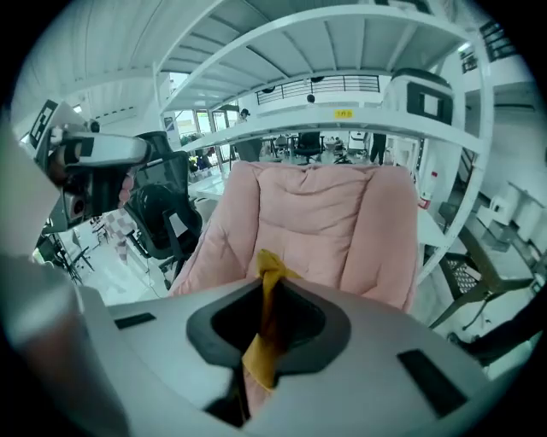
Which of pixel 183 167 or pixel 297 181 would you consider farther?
pixel 183 167

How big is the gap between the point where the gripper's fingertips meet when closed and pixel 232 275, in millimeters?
405

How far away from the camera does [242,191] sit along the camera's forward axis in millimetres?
481

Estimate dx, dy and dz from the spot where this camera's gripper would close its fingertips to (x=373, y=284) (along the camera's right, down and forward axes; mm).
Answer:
(249, 116, 144)

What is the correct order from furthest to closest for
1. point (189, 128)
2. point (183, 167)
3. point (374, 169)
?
point (189, 128), point (183, 167), point (374, 169)

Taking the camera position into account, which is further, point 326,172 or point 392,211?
point 326,172

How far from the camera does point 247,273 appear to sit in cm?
49.5

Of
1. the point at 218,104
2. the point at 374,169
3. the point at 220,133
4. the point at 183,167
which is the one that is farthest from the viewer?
the point at 218,104

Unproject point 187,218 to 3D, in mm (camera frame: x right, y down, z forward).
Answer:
(-649, 20, 854)

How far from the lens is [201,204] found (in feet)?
4.863

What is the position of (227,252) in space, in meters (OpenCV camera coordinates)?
(-0.174, 0.133, 0.451)

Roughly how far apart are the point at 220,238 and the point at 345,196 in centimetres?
44.2

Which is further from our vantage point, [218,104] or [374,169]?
[218,104]

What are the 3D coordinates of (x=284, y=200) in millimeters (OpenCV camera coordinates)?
(32, -56, 442)

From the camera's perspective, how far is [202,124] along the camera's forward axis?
4.132m

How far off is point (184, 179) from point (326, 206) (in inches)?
36.33

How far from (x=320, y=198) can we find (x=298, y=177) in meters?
0.097

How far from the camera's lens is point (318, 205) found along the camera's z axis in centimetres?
39.1

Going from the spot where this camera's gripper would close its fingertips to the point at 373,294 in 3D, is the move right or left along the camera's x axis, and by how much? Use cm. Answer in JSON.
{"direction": "right", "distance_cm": 24.2}

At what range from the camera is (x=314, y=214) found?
0.401m

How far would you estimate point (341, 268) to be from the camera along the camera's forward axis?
0.362 meters

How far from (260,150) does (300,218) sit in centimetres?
117.5

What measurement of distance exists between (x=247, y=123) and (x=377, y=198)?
0.576 metres

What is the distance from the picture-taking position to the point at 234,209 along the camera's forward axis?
465 mm

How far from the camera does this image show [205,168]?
4459 mm

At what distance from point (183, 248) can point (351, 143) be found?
5.774 m

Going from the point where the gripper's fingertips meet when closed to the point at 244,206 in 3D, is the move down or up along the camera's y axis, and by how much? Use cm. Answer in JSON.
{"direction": "up", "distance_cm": 9.1}
